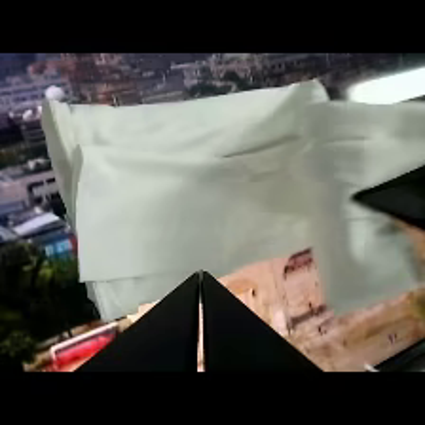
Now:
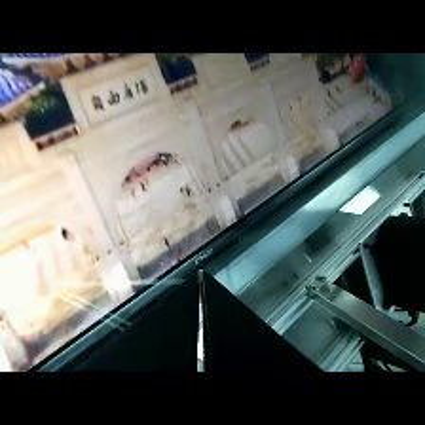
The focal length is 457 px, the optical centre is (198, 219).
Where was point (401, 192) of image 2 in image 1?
out of view
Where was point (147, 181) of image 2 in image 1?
[309, 323]
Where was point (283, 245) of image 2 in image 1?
out of view
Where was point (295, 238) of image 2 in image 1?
out of view
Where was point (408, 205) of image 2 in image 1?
out of view
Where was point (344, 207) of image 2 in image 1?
out of view
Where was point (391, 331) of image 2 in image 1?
out of view
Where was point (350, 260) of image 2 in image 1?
out of view
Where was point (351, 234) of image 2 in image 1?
out of view
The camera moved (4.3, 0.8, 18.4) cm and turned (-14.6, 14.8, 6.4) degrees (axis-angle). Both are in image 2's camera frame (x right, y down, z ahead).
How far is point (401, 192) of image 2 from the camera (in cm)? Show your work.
Same point in image 1: out of view, so can't triangulate
Estimated depth ≈ 74.0 cm
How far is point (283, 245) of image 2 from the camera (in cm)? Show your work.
Same point in image 1: out of view, so can't triangulate
Estimated depth ≈ 57.6 cm
